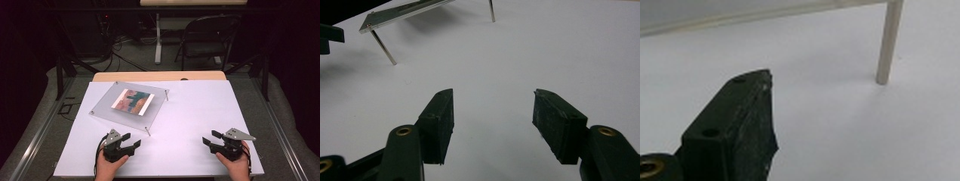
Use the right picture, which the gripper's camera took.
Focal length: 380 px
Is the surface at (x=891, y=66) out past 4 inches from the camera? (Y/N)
Y
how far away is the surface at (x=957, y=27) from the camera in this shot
I'd estimate 21.7 centimetres.
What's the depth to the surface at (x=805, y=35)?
Maybe 19.9 centimetres.
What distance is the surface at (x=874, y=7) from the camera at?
Depth: 22.0 centimetres.
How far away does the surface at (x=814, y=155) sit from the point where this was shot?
15.4 centimetres.
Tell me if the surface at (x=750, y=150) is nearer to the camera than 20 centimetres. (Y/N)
Y
